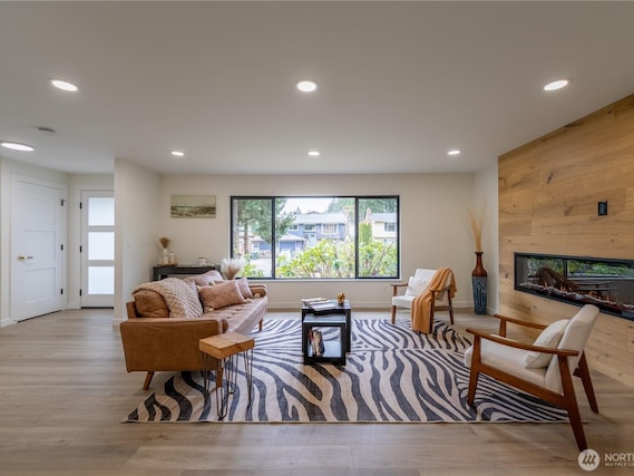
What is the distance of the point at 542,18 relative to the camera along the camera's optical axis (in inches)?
63.2

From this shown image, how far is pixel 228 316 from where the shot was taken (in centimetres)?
339

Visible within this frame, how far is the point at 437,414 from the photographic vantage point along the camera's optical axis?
86.7 inches

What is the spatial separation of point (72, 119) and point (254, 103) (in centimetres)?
192

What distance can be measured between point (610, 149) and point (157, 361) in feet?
14.2

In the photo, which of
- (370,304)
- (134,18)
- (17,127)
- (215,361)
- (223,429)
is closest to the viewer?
(134,18)

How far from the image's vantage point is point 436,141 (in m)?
3.68

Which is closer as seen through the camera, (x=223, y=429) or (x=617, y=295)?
(x=223, y=429)

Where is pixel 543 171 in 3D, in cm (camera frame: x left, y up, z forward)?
(-264, 78, 351)

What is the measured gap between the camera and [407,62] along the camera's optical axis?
80.0 inches

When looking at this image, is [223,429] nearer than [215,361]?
Yes

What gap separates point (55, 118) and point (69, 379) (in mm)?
2484

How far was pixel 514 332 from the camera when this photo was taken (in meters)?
3.94

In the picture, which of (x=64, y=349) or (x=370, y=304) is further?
(x=370, y=304)

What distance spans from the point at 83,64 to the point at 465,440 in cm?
352

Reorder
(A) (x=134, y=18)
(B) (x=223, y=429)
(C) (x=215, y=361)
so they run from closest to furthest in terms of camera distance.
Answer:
(A) (x=134, y=18) → (B) (x=223, y=429) → (C) (x=215, y=361)

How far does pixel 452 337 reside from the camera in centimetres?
385

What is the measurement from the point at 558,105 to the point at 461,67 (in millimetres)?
1311

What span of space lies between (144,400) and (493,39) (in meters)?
3.49

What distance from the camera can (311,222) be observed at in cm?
580

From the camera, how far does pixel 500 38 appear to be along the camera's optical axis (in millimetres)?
1768

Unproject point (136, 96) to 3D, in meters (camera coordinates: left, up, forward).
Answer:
(1.48, 1.17, 2.56)

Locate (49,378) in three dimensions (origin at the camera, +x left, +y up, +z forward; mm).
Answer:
(2435, -1282, 2857)
